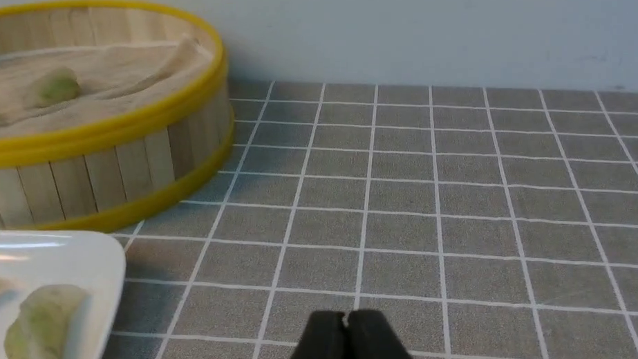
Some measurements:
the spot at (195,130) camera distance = 16.1 in
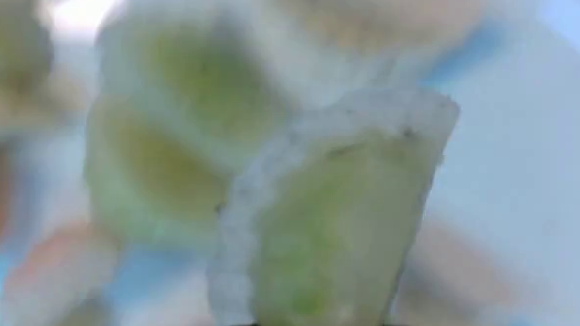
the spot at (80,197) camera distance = 10.0 in
